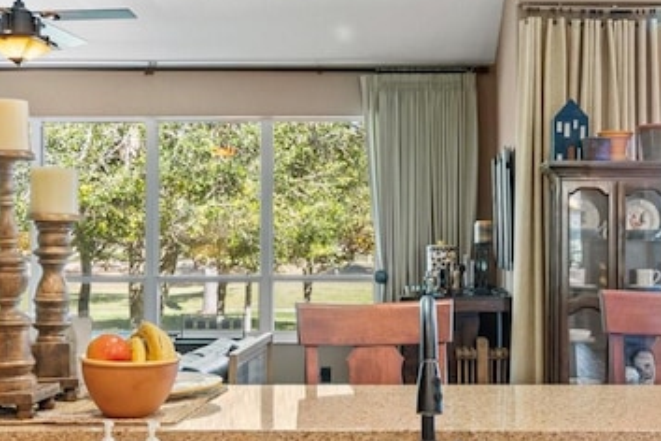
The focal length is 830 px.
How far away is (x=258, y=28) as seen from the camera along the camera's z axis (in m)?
5.76

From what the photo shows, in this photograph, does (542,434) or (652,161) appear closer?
(542,434)

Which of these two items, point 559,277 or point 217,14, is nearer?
point 559,277

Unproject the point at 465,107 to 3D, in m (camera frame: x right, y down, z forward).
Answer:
(1.03, -0.86, 6.26)

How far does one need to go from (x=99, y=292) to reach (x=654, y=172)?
4.62 metres

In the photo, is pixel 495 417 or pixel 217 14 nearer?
pixel 495 417

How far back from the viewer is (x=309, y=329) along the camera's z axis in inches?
80.7

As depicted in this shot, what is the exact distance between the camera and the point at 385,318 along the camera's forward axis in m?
2.05

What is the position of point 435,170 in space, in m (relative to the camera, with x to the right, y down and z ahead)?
(0.80, -0.37, 6.25)

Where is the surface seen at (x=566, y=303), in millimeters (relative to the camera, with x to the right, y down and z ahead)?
(1129, 397, 3866)

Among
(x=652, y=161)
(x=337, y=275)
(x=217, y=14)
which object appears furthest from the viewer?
(x=337, y=275)

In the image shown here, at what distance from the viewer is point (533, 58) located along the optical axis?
13.9ft

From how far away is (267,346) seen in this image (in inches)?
221

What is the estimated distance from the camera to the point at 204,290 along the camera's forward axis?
677 cm

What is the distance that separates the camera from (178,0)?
531cm

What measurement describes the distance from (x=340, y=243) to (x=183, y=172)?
1.39 meters

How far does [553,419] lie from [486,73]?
517 centimetres

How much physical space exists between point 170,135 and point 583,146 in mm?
3863

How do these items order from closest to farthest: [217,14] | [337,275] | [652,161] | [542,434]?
[542,434] → [652,161] → [217,14] → [337,275]

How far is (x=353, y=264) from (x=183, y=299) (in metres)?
1.40

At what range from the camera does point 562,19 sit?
4.22 m

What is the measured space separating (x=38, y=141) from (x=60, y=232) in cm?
563

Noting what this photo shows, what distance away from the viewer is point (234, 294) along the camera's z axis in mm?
6727
